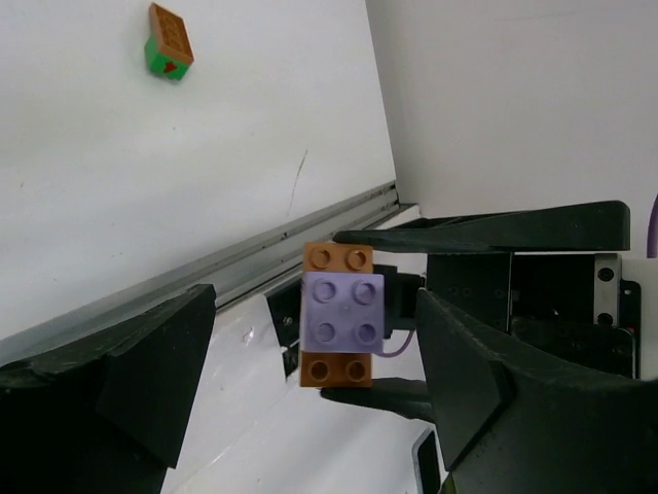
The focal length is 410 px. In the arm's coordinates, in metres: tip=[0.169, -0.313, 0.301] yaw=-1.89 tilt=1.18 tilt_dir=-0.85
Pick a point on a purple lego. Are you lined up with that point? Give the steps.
Purple lego: pixel (341, 303)
Where the gripper would land if lowered straight down: (55, 278)
Error right in the image ≈ 0.019 m
Error up in the image ≈ -0.004 m
Image right, in the arm's axes = (cos(yaw), sin(yaw)) = (cos(-1.89), sin(-1.89)) = (-0.314, -0.949)
Image up, in the arm's axes = (-sin(yaw), cos(yaw)) = (0.949, -0.314)
Move = error right × image right + error up × image up = 0.019 × (-0.314, -0.949) + (-0.004) × (0.949, -0.314) = (-0.010, -0.017) m
Goal = tip + move = (0.169, -0.313) + (-0.010, -0.017) = (0.159, -0.330) m
Distance to move = √((-0.010)² + (-0.017)²) = 0.01972 m
Lined up (within 0.02 m)? 0.01972 < 0.02, so yes
